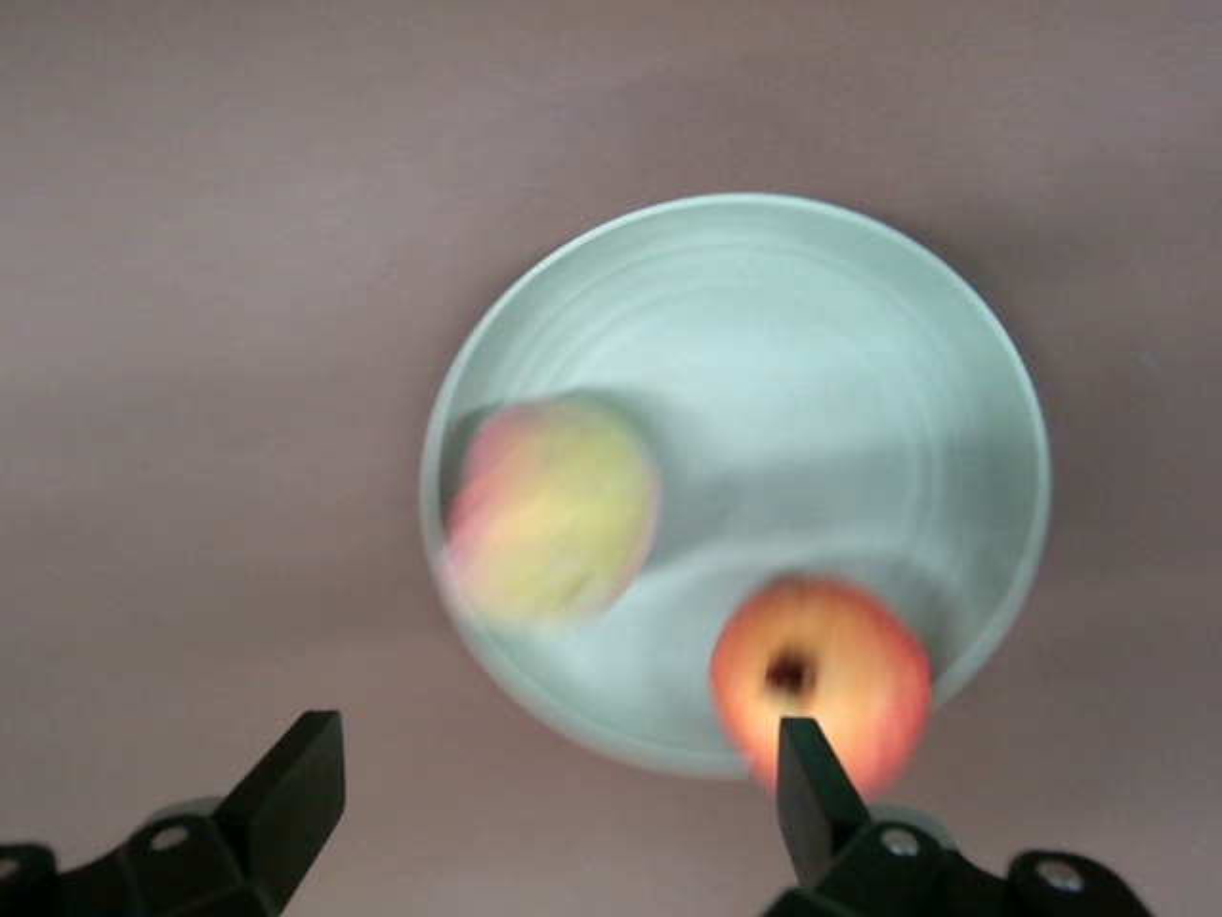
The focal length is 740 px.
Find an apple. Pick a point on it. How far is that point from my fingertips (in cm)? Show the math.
Where the fingertips would meet: at (567, 730), depth ≈ 16.4 cm
Apple: at (816, 648), depth ≈ 24.2 cm
Ahead = object depth − fingertip depth = 24.2 − 16.4 = 7.8 cm
Right of the fingertips ≈ 7.7 cm
Down from the fingertips ≈ 0.2 cm
Distance = √(ahead² + right² + down²) = √(7.8² + 7.7² + 0.2²) = 11.0 cm
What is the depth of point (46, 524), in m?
0.325
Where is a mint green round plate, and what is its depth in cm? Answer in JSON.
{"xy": [833, 402], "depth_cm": 27.8}
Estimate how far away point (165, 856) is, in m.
0.101
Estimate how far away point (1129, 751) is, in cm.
32.0
